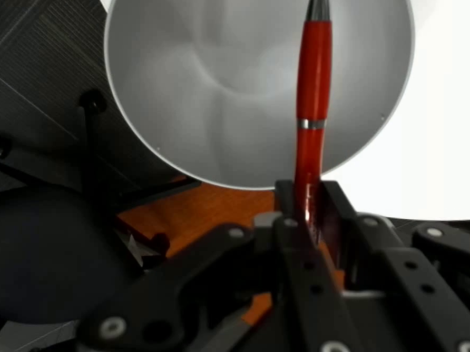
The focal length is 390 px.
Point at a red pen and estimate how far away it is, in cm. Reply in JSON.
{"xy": [313, 88], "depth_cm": 15.2}
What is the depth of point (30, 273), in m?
0.942
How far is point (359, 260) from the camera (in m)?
0.120
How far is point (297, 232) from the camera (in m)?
0.123
